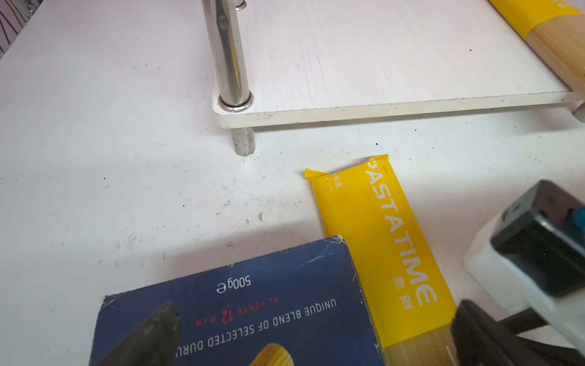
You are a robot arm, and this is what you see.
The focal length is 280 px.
What depth would a depth sensor at the camera report for the Barilla rigatoni box at 259,326 (m)?
=> 0.15m
Which one is more in the foreground, the spot at 499,53 or the spot at 76,334?
=> the spot at 76,334
Let me know the depth of the spot at 363,235. Report lengths in m.
=> 0.23m
What's the depth of the spot at 222,250 in this frame (m)?
=> 0.25m
Checking: how far is the Barilla rigatoni box at 259,326 from the spot at 222,250 (m)?
=> 0.11m
Which is farther from the spot the photo was taken from, the spot at 216,291 or the spot at 202,191?
=> the spot at 202,191
Where along the depth axis is the spot at 43,289, counting from the camera (m)?
=> 0.23m
